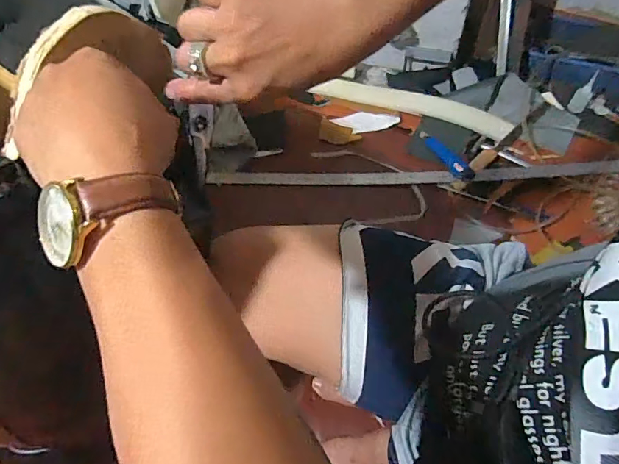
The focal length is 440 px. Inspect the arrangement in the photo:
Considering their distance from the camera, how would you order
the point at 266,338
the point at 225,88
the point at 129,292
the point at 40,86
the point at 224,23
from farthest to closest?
the point at 266,338
the point at 225,88
the point at 224,23
the point at 40,86
the point at 129,292

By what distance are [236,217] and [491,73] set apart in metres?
0.693

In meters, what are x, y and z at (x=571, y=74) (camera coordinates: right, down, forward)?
(0.625, -0.376, 1.008)

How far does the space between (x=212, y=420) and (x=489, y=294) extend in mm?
341

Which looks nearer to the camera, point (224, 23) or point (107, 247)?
point (107, 247)

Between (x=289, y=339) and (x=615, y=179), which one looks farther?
(x=615, y=179)

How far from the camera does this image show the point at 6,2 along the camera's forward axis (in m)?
0.591

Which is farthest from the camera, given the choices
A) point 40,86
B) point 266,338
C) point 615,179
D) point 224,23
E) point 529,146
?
point 529,146

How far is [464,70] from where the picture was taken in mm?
1009

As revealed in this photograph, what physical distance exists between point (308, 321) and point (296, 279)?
1.85 inches

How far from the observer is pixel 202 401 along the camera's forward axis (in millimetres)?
182

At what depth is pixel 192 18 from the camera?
29.7 cm

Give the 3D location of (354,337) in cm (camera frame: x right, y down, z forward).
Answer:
(4.9, 11.4, 47.7)

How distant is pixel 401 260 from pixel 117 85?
1.171 ft

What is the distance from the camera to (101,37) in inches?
11.88

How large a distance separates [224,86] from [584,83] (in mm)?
1020

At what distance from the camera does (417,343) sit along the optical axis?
0.474 meters

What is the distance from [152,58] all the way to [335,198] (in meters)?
0.629

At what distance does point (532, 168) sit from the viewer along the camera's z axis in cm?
91.3

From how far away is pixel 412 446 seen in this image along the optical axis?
0.447 meters

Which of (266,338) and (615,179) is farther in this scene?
(615,179)

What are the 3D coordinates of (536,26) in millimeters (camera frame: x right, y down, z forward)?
(586, -531, 1087)

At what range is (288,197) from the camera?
94.1cm
